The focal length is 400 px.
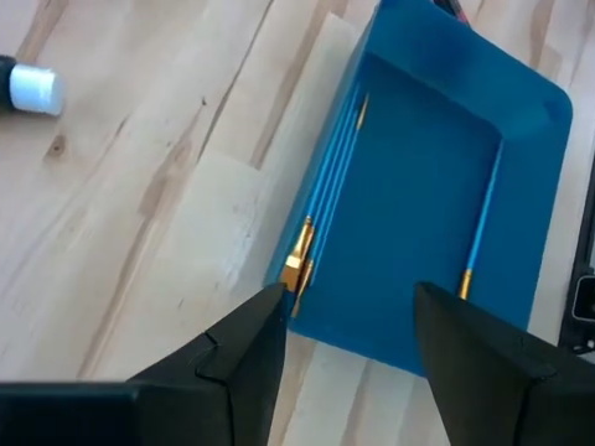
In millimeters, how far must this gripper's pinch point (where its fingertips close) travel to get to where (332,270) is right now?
203

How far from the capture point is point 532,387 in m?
0.057

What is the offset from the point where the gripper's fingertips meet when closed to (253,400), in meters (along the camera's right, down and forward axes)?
(-0.023, 0.011, -0.039)

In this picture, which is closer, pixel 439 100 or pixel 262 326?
pixel 262 326

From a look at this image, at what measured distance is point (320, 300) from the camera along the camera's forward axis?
0.999 ft

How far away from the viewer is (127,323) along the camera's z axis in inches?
10.50

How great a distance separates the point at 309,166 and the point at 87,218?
0.155 m

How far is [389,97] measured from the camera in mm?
346

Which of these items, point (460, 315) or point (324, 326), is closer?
point (460, 315)

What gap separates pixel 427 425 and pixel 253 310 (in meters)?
0.296

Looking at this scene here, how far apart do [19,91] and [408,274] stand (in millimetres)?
295

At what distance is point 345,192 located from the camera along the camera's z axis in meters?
0.321

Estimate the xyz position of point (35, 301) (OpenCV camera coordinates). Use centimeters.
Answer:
(-16.2, 4.9, 25.4)

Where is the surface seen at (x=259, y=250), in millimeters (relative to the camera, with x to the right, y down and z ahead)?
(-27, 21, 298)

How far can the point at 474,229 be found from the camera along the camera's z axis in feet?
1.155

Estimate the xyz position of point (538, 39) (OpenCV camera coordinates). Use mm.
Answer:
(255, -195, 410)

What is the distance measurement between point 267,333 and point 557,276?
1.296ft

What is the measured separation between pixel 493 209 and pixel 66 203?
0.336m

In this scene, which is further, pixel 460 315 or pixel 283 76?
pixel 283 76

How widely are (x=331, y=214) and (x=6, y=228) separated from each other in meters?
0.215

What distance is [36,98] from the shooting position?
0.246 m

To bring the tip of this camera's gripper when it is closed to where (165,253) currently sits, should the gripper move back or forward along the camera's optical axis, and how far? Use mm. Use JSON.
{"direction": "forward", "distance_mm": 170}

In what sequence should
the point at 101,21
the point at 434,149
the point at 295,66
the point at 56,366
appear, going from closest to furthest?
the point at 56,366 → the point at 101,21 → the point at 295,66 → the point at 434,149

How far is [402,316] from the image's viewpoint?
0.323m

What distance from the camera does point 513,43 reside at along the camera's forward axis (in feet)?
1.308

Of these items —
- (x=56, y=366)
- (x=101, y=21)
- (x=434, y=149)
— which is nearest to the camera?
(x=56, y=366)

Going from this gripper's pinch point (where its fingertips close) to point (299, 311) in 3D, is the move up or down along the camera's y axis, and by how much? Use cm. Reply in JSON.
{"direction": "down", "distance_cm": 4.6}
